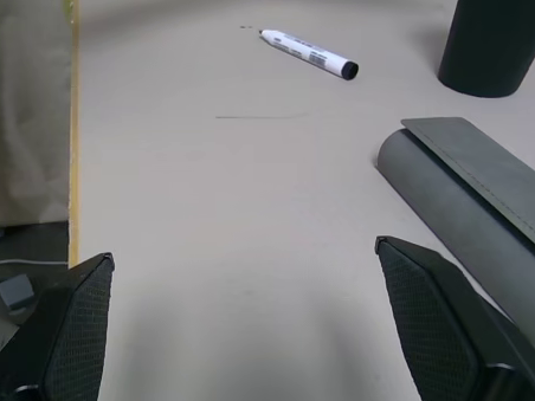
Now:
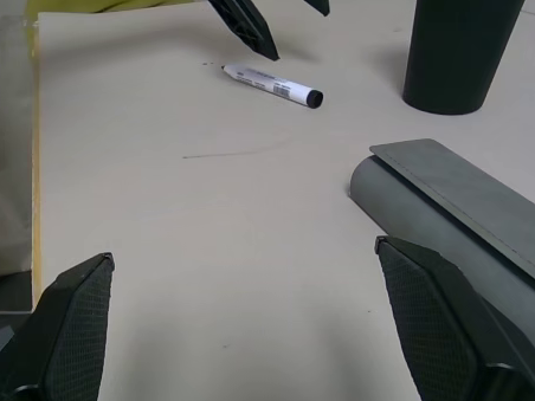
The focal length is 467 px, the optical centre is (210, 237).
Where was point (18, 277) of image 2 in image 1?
[36, 228]
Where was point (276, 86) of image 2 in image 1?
[312, 55]
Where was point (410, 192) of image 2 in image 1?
[436, 166]
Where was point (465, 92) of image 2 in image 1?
[502, 76]
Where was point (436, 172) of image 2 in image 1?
[463, 149]
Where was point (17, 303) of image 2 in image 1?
[34, 253]
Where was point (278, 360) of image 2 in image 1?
[298, 308]
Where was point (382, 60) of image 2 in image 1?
[422, 39]
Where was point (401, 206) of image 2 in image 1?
[427, 179]
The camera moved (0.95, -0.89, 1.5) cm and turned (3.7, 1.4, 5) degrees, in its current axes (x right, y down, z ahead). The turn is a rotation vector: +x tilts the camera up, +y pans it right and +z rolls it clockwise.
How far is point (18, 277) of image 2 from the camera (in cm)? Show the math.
Match in image 1: (36, 228)
Lens distortion: small
With the camera's turn undone = (36, 228) rotated by (-3.7, -1.4, -5) degrees = (24, 274)
Shift in x = 24 - 18 = 6 px, too small to triangulate
Depth by eye ≈ 124.7 cm
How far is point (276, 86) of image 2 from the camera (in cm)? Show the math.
Match in image 1: (312, 55)
Lens distortion: small
With the camera's turn undone = (312, 55) rotated by (-3.7, -1.4, -5) degrees = (283, 82)
Shift in x = 283 - 276 = 7 px, too small to triangulate
Depth by eye ≈ 39.9 cm
